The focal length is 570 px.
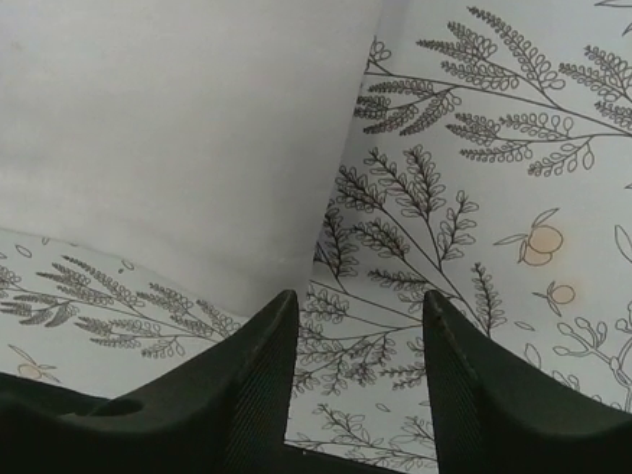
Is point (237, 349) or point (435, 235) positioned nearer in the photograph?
point (237, 349)

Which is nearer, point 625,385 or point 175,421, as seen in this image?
point 175,421

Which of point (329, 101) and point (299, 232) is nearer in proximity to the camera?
point (329, 101)

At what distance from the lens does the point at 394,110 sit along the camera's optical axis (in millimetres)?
141

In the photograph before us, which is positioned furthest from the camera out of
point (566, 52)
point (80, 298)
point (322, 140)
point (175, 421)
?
point (80, 298)

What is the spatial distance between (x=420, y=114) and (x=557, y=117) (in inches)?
1.32

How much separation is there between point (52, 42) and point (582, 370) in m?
0.180

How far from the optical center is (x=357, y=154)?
149mm

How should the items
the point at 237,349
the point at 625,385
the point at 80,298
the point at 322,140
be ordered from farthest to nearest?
the point at 80,298 → the point at 625,385 → the point at 322,140 → the point at 237,349

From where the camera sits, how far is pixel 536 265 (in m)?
0.157

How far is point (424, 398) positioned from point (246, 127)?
0.110 metres

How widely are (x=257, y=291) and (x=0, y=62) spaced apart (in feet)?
0.307

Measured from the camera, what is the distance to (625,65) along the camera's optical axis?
0.408 feet

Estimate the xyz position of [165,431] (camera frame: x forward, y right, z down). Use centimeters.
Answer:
(5.9, -1.5, 2.0)

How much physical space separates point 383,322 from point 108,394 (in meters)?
0.112

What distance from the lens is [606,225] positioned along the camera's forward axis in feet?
0.481

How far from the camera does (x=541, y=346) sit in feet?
0.566

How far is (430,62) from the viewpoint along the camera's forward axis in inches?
5.22

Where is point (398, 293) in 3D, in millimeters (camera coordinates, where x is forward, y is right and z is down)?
(171, 25, 17)

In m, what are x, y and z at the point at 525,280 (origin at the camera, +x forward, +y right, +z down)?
(0.160, 0.061, 0.013)

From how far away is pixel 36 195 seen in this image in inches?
6.96

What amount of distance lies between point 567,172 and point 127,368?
0.162 meters

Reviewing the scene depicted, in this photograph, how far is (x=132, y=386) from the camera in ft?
0.706
